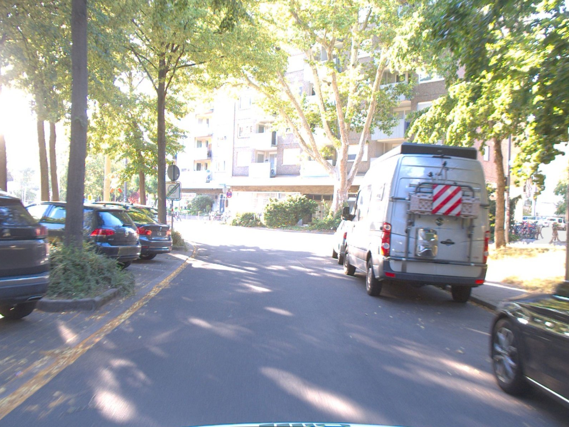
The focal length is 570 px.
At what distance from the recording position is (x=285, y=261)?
17.8 meters

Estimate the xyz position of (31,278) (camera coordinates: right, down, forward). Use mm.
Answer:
(-2950, 718, 6660)

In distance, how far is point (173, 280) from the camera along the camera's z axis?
40.4 feet

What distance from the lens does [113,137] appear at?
121 feet

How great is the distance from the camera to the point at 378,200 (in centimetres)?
1064

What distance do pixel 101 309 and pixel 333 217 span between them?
104ft

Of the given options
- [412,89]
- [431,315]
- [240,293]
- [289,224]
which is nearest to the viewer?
[431,315]

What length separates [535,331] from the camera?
4820 mm

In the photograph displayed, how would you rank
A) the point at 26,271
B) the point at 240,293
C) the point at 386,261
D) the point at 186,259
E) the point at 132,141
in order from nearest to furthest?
the point at 26,271, the point at 386,261, the point at 240,293, the point at 186,259, the point at 132,141

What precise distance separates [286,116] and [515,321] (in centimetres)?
3666

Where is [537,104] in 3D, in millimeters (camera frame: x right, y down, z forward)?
(4223, -1741, 9655)

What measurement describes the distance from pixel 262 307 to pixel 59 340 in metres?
3.44

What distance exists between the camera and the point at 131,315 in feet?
27.9

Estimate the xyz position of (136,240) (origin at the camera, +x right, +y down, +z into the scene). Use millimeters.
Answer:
(-3384, 587, 13097)

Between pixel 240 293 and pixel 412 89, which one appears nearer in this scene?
pixel 240 293

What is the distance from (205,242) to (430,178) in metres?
16.3

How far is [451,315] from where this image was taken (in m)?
9.42

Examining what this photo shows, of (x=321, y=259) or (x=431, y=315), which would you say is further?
(x=321, y=259)

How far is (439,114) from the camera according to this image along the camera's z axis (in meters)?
18.9

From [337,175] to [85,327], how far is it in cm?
3311

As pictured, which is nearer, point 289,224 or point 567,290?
point 567,290

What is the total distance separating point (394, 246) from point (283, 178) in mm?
42082

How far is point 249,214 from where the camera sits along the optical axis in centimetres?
4654
